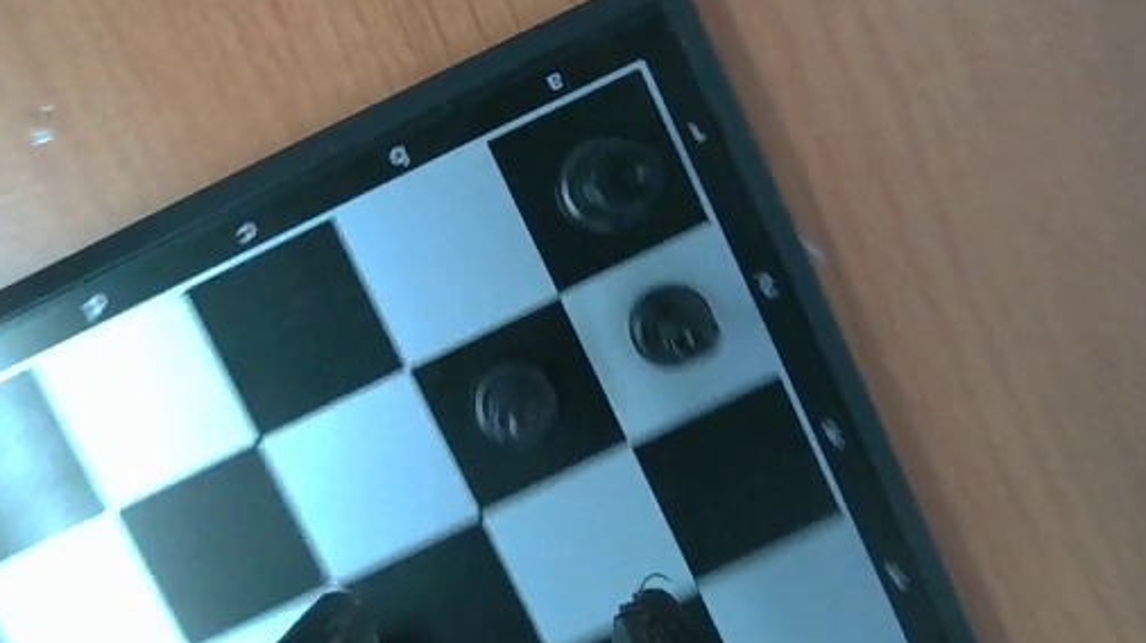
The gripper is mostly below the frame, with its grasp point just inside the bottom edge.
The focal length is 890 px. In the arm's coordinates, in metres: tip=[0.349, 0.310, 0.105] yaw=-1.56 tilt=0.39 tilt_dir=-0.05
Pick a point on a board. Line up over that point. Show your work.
Board: at (490, 361)
Where the gripper would land: (486, 473)
Error right in the image ≈ 0.001 m
Error up in the image ≈ 0.021 m
Image right, in the arm's axes = (cos(yaw), sin(yaw)) = (cos(-1.56), sin(-1.56)) = (0.011, -1.000)
Image up, in the arm's axes = (-sin(yaw), cos(yaw)) = (1.000, 0.011)
Move = error right × image right + error up × image up = 0.001 × (0.011, -1.000) + 0.021 × (1.000, 0.011) = (0.021, -0.001) m
Goal = tip + move = (0.349, 0.310) + (0.021, -0.001) = (0.370, 0.309) m
Distance to move = √(0.021² + (-0.001)²) = 0.021 m
Already lined up (within 0.02 m)? 0.021 ≥ 0.02, so no
